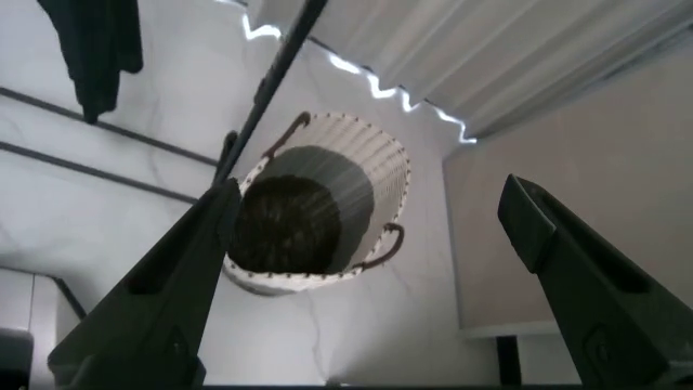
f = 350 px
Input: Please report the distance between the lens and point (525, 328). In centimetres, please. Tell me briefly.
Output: Its depth is about 118.2 cm.
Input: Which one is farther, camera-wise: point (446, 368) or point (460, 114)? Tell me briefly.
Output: Point (460, 114) is the more distant one.
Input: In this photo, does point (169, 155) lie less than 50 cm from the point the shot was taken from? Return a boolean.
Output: False
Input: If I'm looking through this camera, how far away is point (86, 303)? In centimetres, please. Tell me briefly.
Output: I'd estimate 82.5 cm.
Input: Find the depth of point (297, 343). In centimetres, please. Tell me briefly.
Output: Roughly 103.0 cm from the viewpoint.
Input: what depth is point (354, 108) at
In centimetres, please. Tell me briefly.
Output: I'd say 146.6 cm.
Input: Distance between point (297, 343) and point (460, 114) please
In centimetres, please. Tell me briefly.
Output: Close to 122.6 cm.
